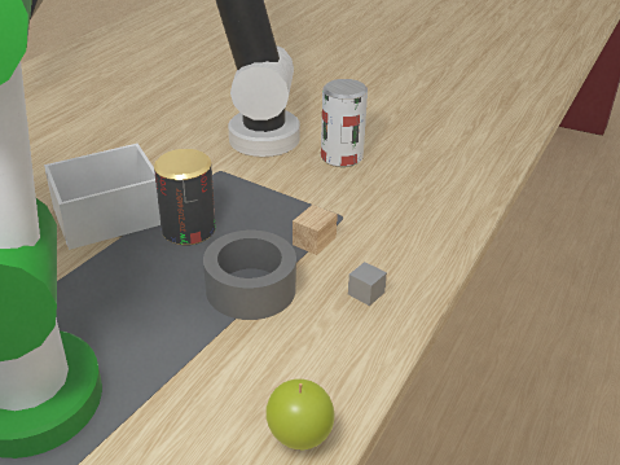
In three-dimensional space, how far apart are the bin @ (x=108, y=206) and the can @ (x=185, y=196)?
11.4 centimetres
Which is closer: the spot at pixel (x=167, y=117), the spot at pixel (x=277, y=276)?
the spot at pixel (x=277, y=276)
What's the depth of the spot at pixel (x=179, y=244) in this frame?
90.3 centimetres
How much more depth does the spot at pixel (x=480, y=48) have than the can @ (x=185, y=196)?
61.8 centimetres
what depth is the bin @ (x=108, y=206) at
88.6 centimetres
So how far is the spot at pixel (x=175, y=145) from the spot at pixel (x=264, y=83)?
19.9 centimetres
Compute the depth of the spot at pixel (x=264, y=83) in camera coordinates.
103.2 centimetres
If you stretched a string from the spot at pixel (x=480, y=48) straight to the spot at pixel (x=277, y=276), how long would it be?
90.0 centimetres
